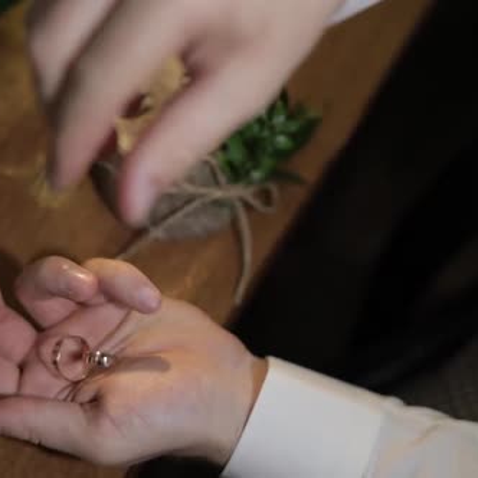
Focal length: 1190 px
Question: the twine bow near (206, 197) how wide
A) 1.6 centimetres B) 8.8 centimetres C) 2.9 centimetres D) 5.0 centimetres
Answer: B

Question: What is the distance between the camera and the greenery sprig near (268, 144)?
A) 62.9 centimetres B) 36.7 centimetres C) 107.9 centimetres
Answer: A

Question: Verify: width of the greenery sprig near (268, 144) > 2 centimetres?
A) Yes B) No
Answer: A

Question: So how far away from us is the twine bow near (206, 197) in this picture?
A) 122.2 centimetres B) 32.6 centimetres C) 63.1 centimetres
Answer: C

